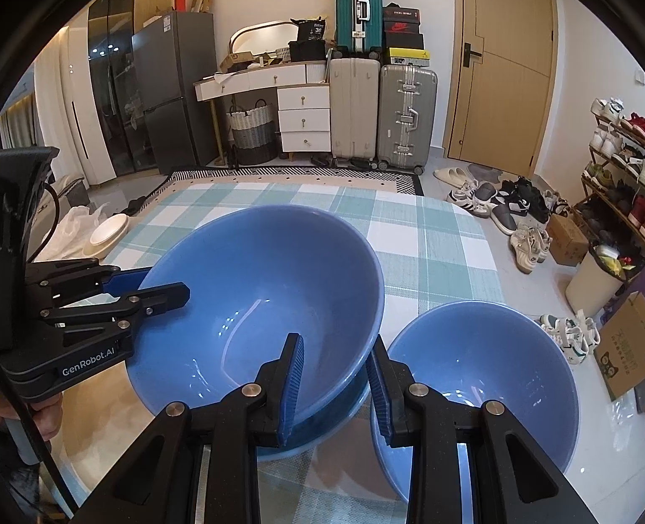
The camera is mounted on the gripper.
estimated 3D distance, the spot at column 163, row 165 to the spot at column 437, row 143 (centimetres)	234.6
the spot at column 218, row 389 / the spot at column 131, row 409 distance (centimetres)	14.4
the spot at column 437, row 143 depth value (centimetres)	183.3
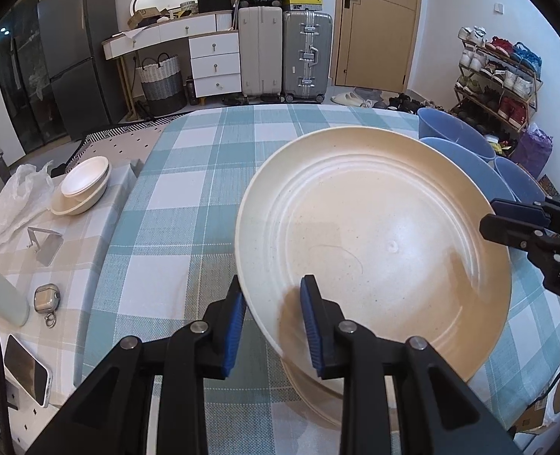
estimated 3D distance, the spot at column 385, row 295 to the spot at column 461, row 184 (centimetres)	11.8
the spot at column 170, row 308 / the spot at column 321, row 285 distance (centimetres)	15.3
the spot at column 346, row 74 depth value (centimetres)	190.4
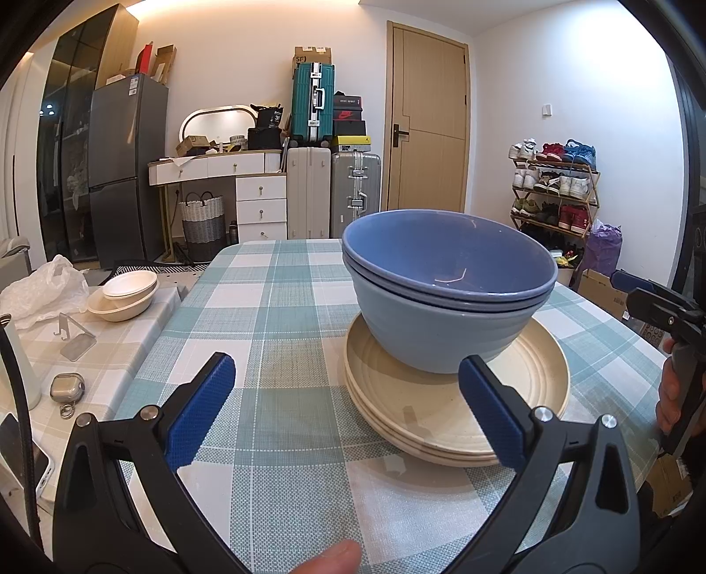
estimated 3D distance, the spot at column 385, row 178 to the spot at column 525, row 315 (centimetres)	238.9
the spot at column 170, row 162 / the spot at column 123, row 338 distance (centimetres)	156.2
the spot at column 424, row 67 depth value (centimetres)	195.8
